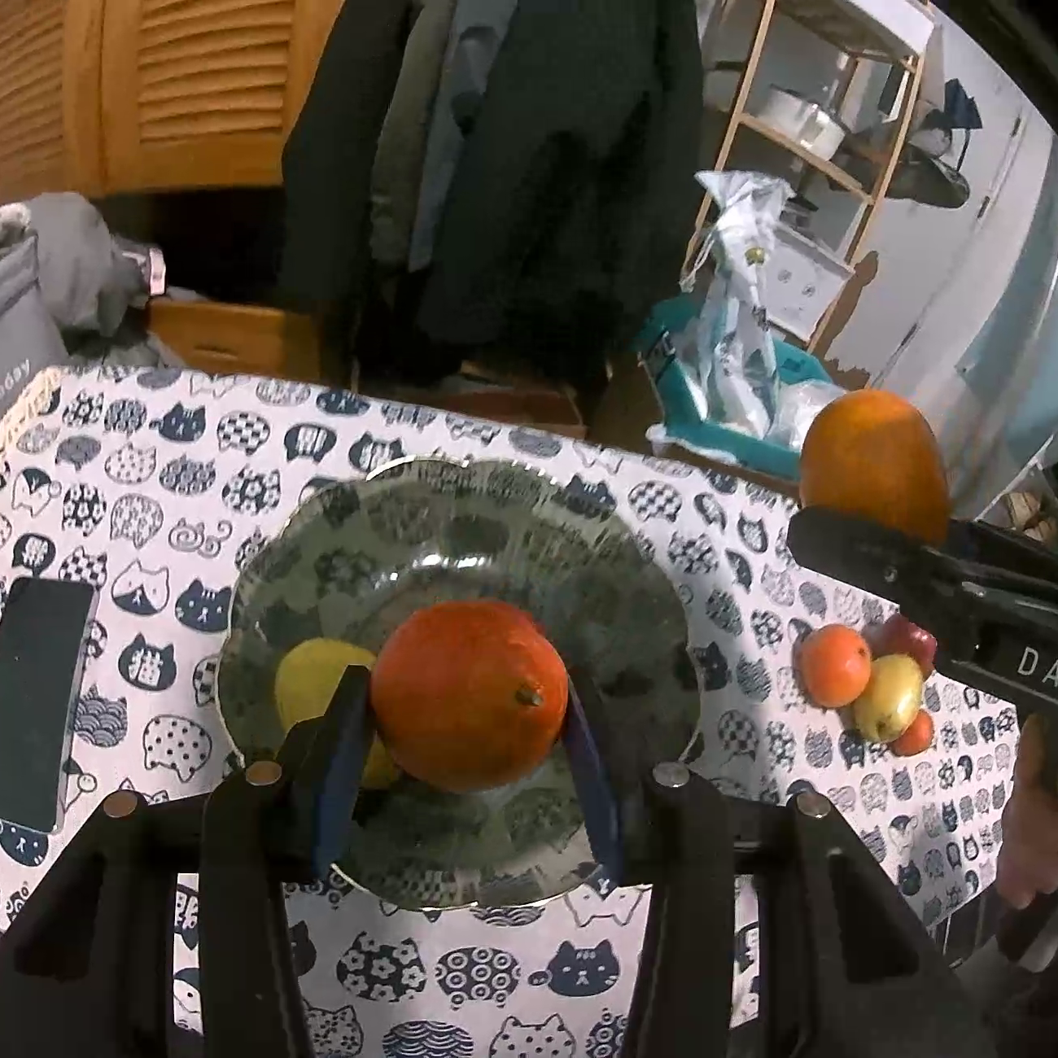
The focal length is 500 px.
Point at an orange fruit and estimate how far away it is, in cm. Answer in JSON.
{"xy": [469, 684], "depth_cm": 9.5}
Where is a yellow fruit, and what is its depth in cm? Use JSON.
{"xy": [311, 670], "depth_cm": 21.5}
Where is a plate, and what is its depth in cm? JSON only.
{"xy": [419, 534], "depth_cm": 32.5}
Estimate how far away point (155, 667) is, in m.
0.247
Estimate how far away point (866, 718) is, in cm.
27.5
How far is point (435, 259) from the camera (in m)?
0.462
